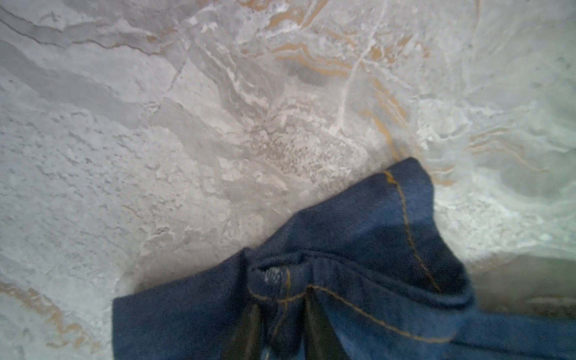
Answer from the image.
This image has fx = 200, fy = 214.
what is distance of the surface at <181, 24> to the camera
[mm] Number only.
88
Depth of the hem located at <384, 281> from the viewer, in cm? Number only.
8.9
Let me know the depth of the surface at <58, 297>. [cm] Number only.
10.0
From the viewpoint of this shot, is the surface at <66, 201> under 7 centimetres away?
no
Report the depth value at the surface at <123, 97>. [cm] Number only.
9.1
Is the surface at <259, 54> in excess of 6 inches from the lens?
no
